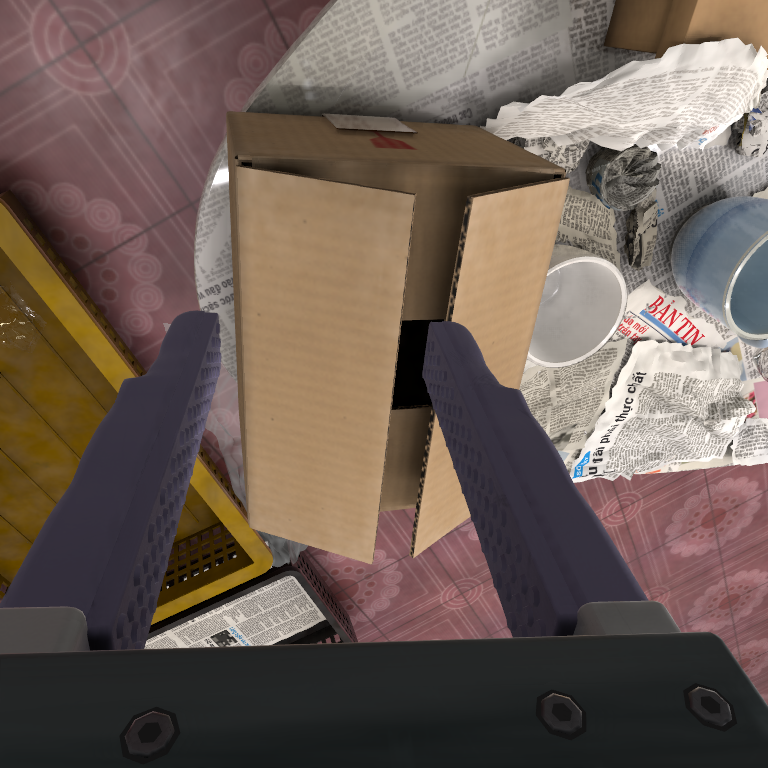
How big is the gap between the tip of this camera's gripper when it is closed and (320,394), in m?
0.15

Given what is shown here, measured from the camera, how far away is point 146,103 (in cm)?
70.9

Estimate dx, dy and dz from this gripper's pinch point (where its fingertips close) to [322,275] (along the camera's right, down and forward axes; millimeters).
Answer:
(-12, -40, 115)

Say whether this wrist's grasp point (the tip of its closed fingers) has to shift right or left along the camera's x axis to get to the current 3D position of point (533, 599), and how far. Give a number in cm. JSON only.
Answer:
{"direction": "right", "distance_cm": 3.8}

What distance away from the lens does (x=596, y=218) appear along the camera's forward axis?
471 mm

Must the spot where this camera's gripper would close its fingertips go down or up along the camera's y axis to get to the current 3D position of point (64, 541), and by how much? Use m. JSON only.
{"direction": "down", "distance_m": 0.032}

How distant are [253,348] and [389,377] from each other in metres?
0.07

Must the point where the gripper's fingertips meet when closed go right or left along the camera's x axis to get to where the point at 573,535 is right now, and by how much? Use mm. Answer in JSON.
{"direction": "right", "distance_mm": 45}

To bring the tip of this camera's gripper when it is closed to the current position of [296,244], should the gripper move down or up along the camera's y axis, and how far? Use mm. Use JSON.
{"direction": "up", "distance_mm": 53}

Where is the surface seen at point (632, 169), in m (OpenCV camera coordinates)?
(0.179, -0.154, 0.436)

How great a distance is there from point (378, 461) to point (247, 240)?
0.13 metres

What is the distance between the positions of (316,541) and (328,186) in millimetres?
212

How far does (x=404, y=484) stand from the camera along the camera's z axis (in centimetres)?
40.1

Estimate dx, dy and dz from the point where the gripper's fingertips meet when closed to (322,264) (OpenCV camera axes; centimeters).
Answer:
(-1.2, -4.4, 11.2)

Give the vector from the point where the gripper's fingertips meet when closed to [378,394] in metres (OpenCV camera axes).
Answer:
(0.013, 0.016, 0.139)

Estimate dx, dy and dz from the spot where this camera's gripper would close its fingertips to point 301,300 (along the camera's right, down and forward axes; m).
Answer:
(-0.023, -0.029, 0.125)

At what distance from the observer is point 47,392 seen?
86.2cm

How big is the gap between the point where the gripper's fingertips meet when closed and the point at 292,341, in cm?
14.1

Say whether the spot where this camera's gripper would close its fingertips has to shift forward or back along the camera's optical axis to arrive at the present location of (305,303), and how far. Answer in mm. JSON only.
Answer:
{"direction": "forward", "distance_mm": 125}

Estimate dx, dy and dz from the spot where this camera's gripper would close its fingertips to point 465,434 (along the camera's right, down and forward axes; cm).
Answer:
(3.3, 2.1, -4.2)
